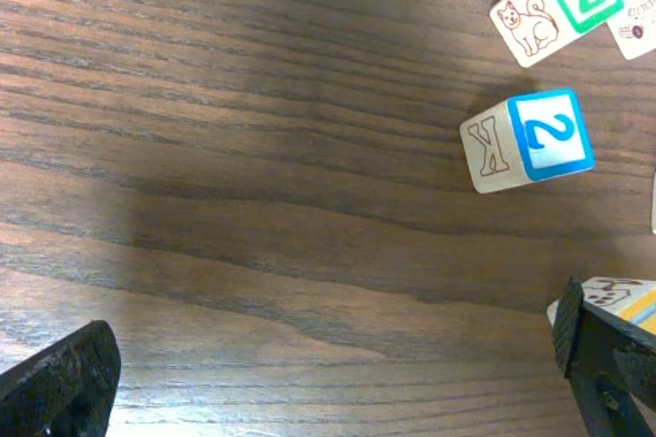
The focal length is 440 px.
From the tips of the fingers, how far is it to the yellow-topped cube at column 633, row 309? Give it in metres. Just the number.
0.119

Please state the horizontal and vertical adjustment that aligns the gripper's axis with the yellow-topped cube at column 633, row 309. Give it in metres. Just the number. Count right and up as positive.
0.106, -0.027

